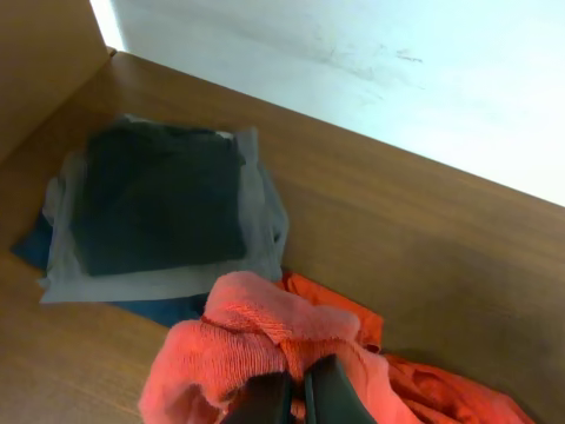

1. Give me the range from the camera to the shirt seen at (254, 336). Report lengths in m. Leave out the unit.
0.087
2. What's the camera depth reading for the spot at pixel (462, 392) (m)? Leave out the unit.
0.426
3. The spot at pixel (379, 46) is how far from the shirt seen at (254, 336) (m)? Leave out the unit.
0.539
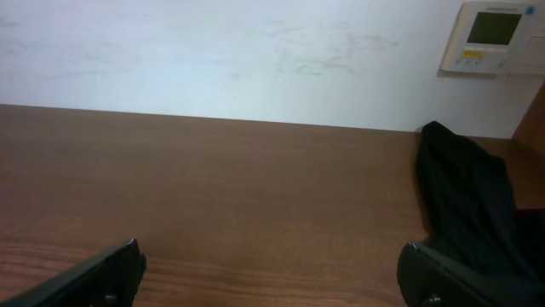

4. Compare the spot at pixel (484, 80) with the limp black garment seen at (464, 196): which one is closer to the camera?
limp black garment seen at (464, 196)
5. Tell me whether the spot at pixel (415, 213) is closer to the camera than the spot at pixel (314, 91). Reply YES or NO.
YES
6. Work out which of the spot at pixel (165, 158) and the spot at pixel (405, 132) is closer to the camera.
spot at pixel (165, 158)
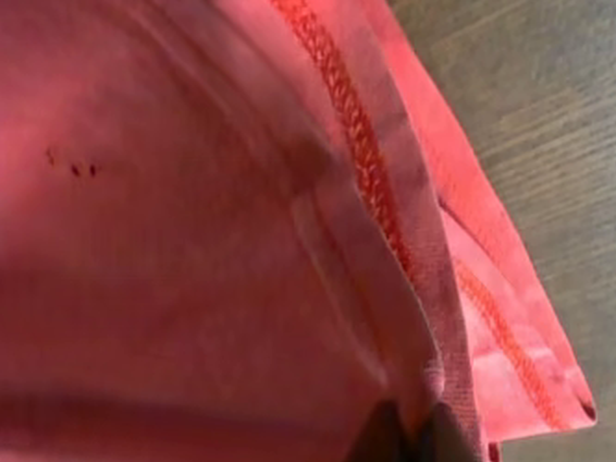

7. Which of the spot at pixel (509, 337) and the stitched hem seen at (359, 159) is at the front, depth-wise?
stitched hem seen at (359, 159)
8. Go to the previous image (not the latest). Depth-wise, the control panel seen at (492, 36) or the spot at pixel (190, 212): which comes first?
spot at pixel (190, 212)
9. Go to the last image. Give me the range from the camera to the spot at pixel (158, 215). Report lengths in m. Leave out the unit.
0.179
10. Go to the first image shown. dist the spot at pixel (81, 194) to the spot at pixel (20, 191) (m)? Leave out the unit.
0.198
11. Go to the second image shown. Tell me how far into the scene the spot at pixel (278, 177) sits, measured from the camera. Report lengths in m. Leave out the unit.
0.441
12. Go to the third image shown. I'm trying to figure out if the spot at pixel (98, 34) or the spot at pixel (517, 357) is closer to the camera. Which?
spot at pixel (98, 34)
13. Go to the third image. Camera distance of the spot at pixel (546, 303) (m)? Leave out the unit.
0.171
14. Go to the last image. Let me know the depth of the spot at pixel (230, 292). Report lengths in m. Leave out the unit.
0.181
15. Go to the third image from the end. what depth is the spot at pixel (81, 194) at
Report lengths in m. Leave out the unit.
0.447
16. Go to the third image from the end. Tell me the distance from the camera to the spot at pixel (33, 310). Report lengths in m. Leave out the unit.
0.486
